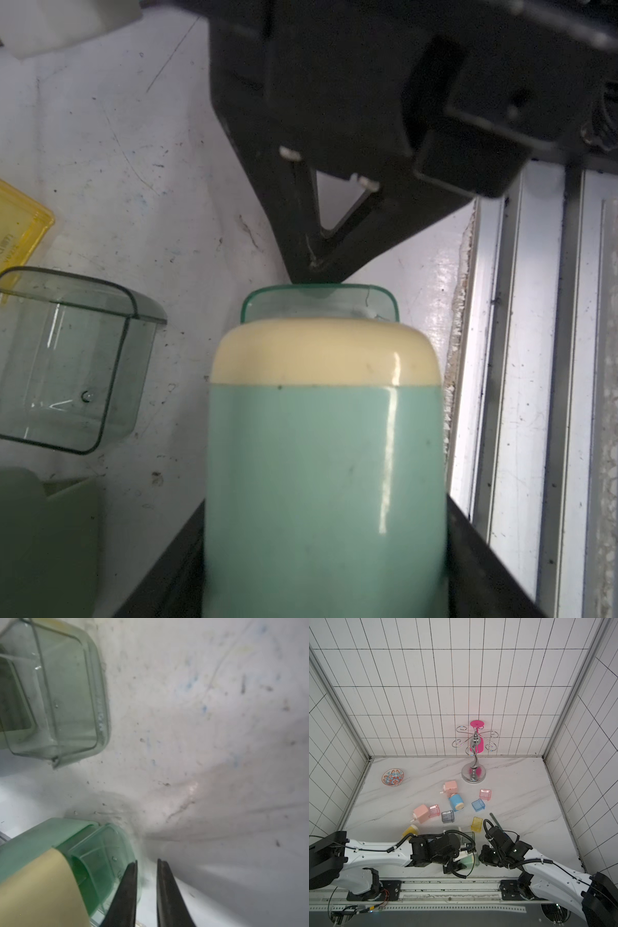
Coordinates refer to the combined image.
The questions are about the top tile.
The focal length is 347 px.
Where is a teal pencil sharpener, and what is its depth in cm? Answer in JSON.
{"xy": [325, 455], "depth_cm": 6.5}
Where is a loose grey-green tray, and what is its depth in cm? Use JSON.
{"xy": [57, 364], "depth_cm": 14.6}
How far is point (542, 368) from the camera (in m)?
0.151
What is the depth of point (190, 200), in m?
0.158
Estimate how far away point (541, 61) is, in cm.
4.5
